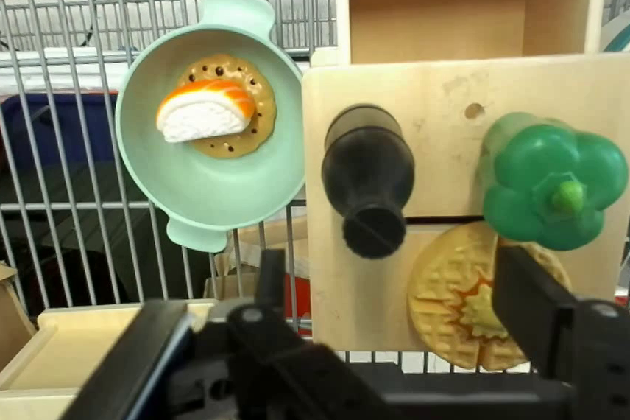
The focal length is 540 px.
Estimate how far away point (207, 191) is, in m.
0.353
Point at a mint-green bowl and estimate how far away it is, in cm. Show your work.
Location: (146, 96)
Edges: (165, 35), (277, 211)
Size in the image = √((277 - 165)² + (211 - 35)²) = 209 px
Physical size ≈ 11.8 cm
Distance = focal length · physical size / size in the image = 540 · 11.8 / 209 = 30.5 cm
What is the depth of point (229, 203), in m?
0.347
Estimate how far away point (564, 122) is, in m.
0.223
